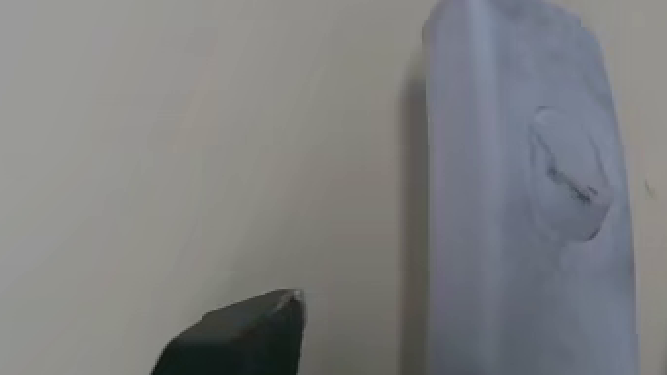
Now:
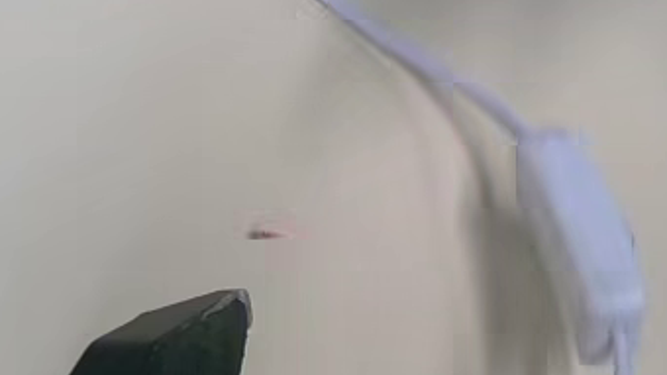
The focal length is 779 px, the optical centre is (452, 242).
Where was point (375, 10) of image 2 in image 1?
out of view
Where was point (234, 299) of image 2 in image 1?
on the gripper
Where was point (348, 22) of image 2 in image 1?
out of view
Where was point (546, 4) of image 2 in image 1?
out of view
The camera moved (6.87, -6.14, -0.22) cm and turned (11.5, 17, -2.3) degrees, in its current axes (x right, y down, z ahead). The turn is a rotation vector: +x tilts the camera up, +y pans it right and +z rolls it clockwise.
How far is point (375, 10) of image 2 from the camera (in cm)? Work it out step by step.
Match in image 1: out of view, so can't triangulate
Depth by eye ~ 25.1 cm
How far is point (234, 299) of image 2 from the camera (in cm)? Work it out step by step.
Match in image 1: it moves with the camera, so can't triangulate
Depth by eye ~ 9.9 cm
